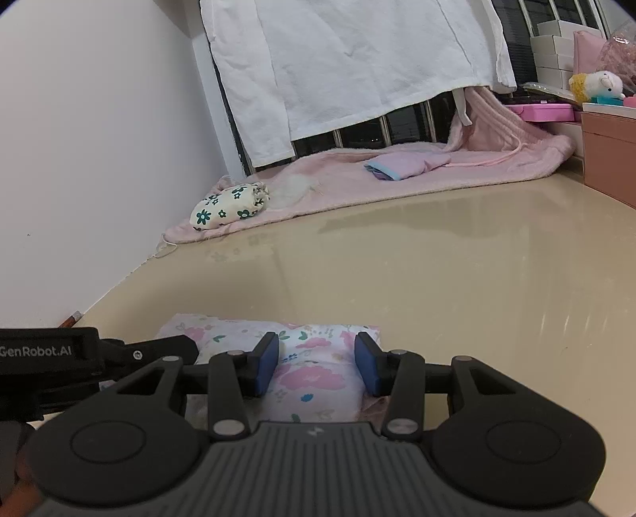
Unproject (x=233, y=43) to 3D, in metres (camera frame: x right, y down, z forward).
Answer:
(-0.219, -0.589, 0.581)

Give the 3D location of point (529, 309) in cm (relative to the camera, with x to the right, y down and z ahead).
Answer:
(15.0, 2.6, 17.1)

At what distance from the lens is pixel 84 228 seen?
0.409 metres

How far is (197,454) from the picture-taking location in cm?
4.7

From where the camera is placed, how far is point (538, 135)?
45.4 cm

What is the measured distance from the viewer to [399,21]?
504 millimetres

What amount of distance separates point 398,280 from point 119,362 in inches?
8.53

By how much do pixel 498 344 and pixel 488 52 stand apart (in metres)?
0.740

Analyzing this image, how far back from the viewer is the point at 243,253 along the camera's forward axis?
1.382 feet

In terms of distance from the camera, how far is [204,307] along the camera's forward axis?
30.2 centimetres

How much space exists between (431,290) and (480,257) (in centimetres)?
7.0

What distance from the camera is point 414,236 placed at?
32.6 centimetres

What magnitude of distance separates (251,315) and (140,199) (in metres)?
0.483

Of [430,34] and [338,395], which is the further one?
[430,34]

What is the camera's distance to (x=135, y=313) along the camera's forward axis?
33.9 centimetres

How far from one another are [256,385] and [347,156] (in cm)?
70.0

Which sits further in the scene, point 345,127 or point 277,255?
point 345,127

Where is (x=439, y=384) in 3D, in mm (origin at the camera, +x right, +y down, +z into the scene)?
(37, 35, 82)

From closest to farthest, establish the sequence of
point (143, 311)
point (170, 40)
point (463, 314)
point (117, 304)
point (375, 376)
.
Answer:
point (375, 376)
point (463, 314)
point (143, 311)
point (117, 304)
point (170, 40)

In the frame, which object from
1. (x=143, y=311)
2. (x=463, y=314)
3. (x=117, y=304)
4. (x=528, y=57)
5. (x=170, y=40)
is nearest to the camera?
(x=463, y=314)

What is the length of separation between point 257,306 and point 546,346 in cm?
24.0

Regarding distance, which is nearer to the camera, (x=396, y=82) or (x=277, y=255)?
(x=277, y=255)

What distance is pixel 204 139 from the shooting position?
815mm
